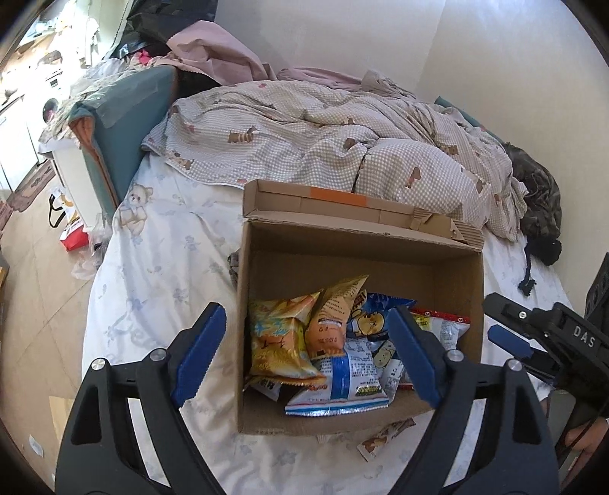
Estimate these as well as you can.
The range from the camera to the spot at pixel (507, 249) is 531 millimeters.
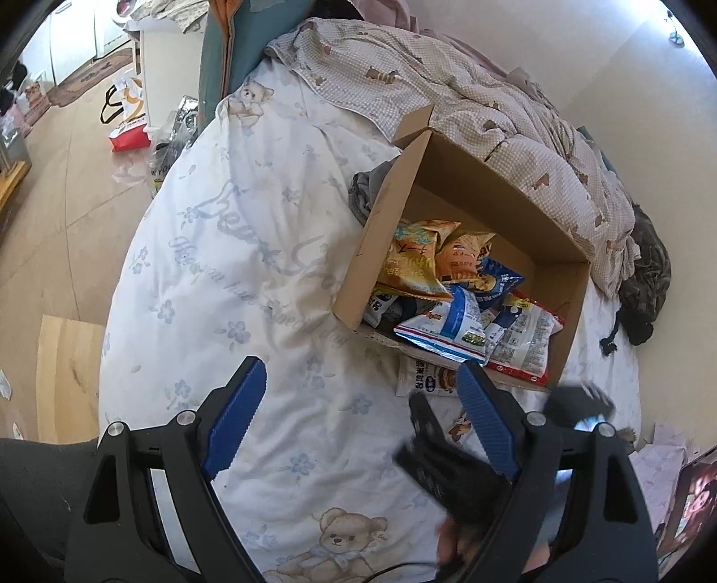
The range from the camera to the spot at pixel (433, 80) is 495 millimeters.
